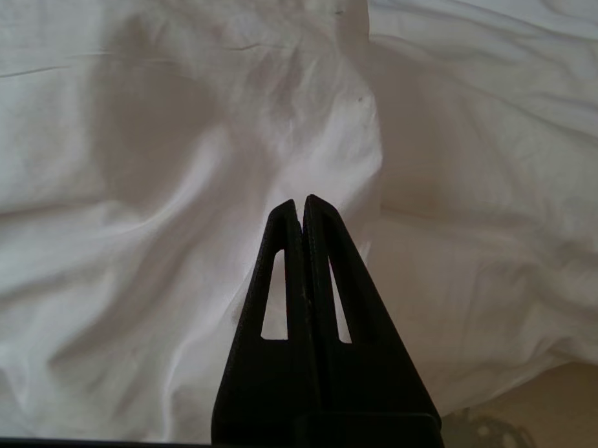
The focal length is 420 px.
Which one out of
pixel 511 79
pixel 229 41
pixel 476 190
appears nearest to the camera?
pixel 229 41

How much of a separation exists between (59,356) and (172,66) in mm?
122

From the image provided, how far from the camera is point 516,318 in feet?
0.935

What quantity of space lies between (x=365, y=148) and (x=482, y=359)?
0.190 m

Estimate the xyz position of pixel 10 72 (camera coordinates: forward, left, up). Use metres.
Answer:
(0.132, 0.095, 0.050)

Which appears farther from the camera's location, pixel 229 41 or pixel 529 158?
pixel 529 158

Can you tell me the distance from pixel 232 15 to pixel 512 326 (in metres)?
0.253

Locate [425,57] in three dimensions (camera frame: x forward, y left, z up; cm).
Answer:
(33.3, -9.5, 12.7)

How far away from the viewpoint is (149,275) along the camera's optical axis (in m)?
0.163

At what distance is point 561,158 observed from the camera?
27.6 cm

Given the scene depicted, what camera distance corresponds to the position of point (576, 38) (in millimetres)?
356

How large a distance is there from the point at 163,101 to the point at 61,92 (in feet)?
0.112

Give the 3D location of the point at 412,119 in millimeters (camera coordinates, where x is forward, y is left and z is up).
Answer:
(256, -65, 61)

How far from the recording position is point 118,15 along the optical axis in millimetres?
138

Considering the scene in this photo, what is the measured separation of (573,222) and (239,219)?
223 millimetres

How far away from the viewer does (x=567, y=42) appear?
1.157ft

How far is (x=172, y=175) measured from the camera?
161 millimetres

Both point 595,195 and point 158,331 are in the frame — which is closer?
point 158,331

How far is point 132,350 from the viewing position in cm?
16.8

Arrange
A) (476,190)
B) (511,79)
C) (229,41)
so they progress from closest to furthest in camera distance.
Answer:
1. (229,41)
2. (476,190)
3. (511,79)

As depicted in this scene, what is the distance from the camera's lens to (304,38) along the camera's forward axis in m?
0.157

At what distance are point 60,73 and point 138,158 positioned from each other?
0.122ft

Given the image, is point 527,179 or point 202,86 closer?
point 202,86
